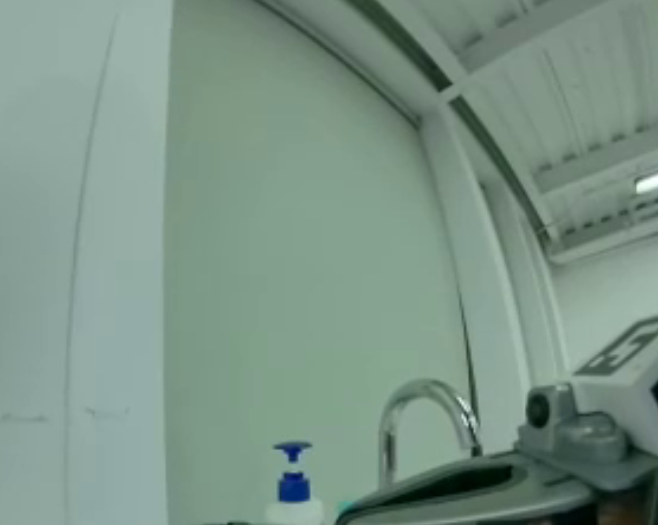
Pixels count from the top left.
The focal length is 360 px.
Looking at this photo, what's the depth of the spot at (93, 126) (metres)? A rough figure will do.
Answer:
0.4 metres
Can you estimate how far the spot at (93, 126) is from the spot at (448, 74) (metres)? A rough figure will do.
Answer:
2.0 metres
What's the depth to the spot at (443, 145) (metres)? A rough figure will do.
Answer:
1.9 metres
